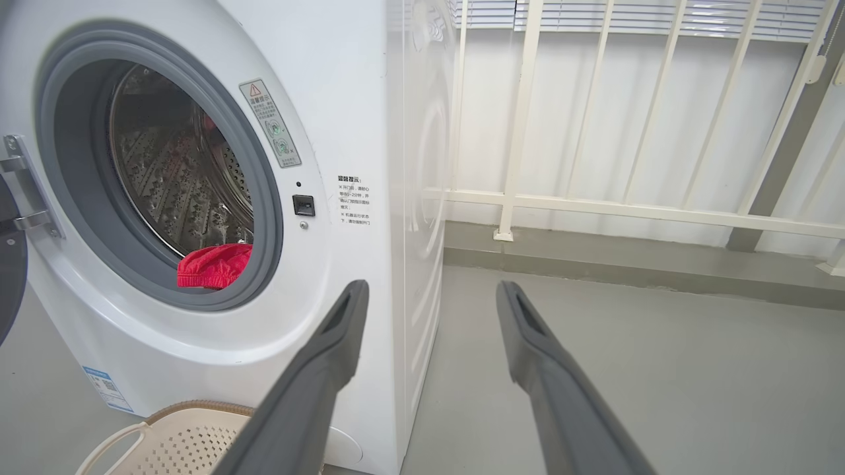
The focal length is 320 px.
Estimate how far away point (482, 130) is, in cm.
123.5
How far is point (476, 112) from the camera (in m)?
1.214
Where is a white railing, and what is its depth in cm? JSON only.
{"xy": [511, 200], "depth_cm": 126.5}
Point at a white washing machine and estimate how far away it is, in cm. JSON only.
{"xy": [230, 121], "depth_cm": 31.9}
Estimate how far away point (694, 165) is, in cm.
111.2
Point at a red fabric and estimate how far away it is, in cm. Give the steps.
Pixel: (212, 266)
Edges: (214, 246), (214, 287)
Size in pixels = 287 - 246 = 41 px
Actual size ≈ 5.8 cm
Distance from the camera = focal length * actual size / size in pixels = 320 * 5.8 / 41 = 45.3 cm
